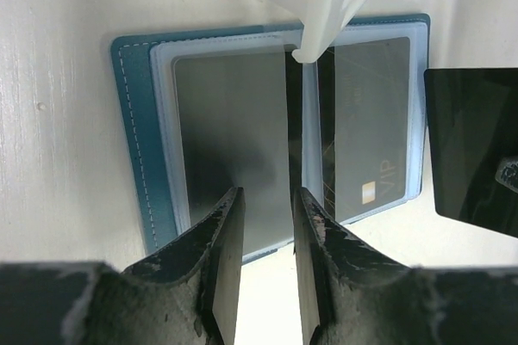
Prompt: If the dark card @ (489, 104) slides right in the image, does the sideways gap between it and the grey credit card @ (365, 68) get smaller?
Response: No

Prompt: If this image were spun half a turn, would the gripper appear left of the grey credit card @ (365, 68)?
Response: No

